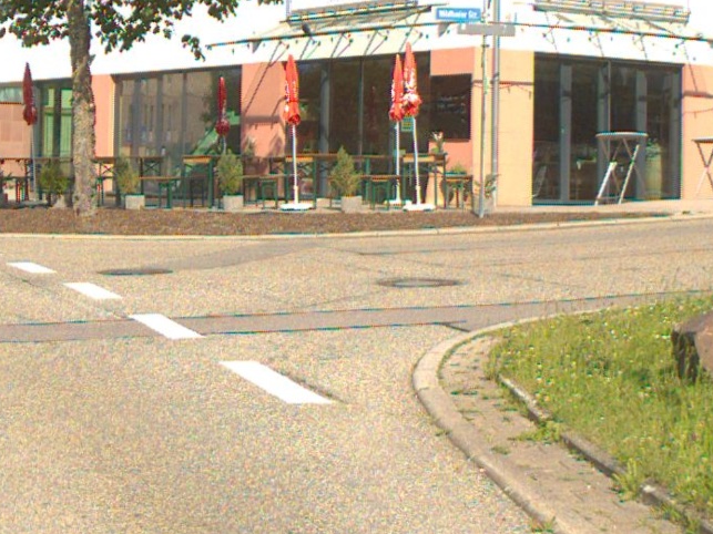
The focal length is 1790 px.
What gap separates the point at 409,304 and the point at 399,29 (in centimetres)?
1576

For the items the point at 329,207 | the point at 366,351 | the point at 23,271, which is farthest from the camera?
the point at 329,207

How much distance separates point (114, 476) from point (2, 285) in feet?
32.6

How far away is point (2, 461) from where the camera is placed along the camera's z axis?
322 inches

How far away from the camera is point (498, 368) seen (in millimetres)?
11226

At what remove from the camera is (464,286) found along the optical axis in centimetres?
1704

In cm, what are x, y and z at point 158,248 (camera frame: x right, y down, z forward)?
(-253, -21, 2283)

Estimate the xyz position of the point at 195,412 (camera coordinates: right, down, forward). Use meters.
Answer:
(-0.88, 0.76, 9.88)

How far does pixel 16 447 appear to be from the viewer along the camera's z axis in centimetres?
862

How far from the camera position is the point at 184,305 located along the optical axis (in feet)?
50.7

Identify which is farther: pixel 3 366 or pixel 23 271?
pixel 23 271

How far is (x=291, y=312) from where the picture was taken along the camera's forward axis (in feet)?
48.8

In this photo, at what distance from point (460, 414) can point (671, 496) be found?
241 cm

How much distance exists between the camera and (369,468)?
822cm

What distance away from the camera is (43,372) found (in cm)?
1129

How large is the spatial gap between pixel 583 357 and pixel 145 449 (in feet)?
9.74

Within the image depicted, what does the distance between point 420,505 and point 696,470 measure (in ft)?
3.55

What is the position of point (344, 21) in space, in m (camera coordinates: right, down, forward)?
(-0.21, -4.15, 31.84)

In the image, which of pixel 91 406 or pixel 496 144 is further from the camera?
pixel 496 144

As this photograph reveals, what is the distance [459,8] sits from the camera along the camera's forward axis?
29.6m

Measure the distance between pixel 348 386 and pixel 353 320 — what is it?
3.45m

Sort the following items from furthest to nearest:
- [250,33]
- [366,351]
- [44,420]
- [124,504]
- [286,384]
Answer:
[250,33], [366,351], [286,384], [44,420], [124,504]

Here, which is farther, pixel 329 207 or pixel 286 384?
pixel 329 207
